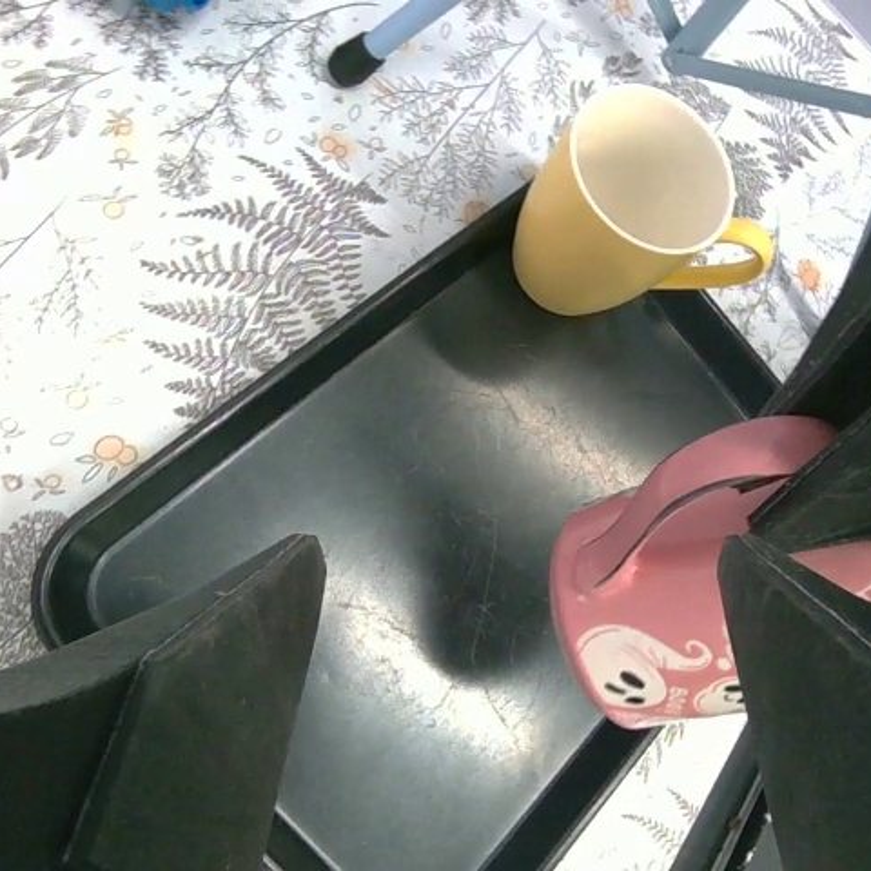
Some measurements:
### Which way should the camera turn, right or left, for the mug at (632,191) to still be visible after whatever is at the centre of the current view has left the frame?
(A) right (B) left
A

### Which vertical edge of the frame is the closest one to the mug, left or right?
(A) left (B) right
B

